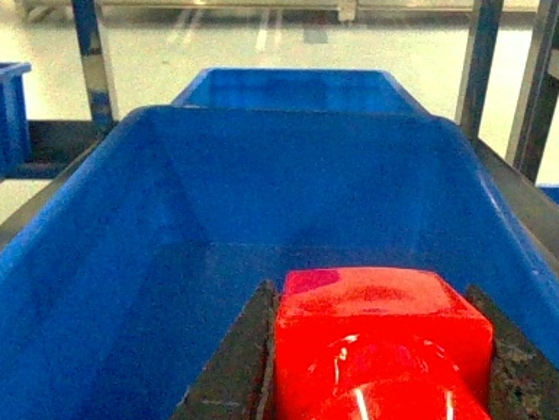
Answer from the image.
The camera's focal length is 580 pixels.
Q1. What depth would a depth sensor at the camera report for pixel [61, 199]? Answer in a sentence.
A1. Pixel [61, 199] sits about 42 cm away.

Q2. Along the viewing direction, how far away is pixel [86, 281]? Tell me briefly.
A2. 45 cm or so.

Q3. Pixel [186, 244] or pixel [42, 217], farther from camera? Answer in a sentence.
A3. Pixel [186, 244] is the farther one.

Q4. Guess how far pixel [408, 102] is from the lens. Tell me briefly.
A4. 82 cm or so.

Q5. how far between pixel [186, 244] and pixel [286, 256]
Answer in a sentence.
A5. That's roughly 11 cm.

